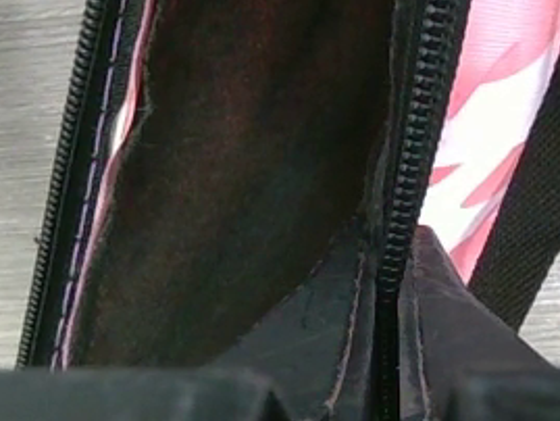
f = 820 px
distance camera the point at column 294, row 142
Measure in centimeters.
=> Approx. 14.2 cm.
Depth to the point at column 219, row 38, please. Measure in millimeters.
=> Approx. 130 mm.
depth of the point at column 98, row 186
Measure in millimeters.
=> Approx. 126 mm.
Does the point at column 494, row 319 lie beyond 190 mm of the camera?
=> No.
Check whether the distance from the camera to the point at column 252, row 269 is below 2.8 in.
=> No.
